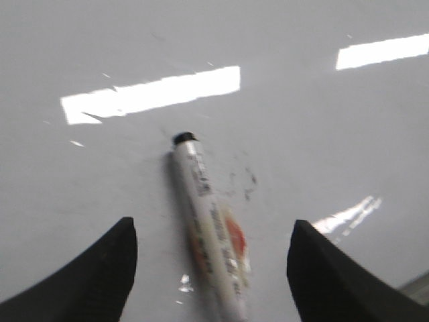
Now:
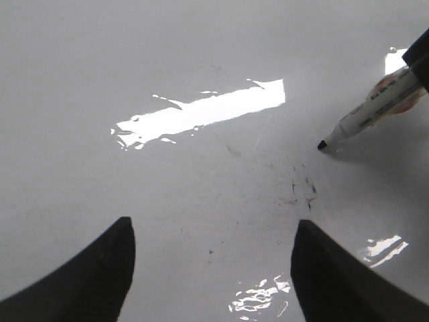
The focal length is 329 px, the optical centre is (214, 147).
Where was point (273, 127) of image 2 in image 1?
[215, 110]
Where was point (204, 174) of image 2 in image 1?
[133, 160]
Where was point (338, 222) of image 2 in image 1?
[275, 214]
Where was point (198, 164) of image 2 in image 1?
[128, 147]
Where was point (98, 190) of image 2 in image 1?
out of view
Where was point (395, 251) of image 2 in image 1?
hidden
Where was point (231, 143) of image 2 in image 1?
[167, 126]
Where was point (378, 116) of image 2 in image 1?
moved
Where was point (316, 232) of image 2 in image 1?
on the gripper
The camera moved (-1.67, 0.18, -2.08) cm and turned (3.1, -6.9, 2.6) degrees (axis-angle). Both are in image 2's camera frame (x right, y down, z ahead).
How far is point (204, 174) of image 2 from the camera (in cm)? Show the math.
In image 1: (133, 160)
Lens distortion: small
With the camera's turn undone = (133, 160) rotated by (-3.1, 6.9, -2.6) degrees = (175, 180)
Parallax in x = 175 - 204 = -29 px
Pixels from centre = 175 - 214 = -39 px
Depth = (focal length * move right - pixels from centre * move ahead) / parallax = (329 * (-1.67) - (-39) * (-2.08)) / (-29) = (-549.43 - 81.12) / (-29) = -630.55 / (-29) = 21.7 cm
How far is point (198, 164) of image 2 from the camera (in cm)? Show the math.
In image 1: (128, 147)
Lens distortion: small
With the camera's turn undone = (128, 147) rotated by (-3.1, 6.9, -2.6) degrees = (170, 168)
Parallax in x = 170 - 198 = -28 px
Pixels from centre = 170 - 214 = -44 px
Depth = (focal length * move right - pixels from centre * move ahead) / parallax = (329 * (-1.67) - (-44) * (-2.08)) / (-28) = (-549.43 - 91.52) / (-28) = -640.95 / (-28) = 22.9 cm
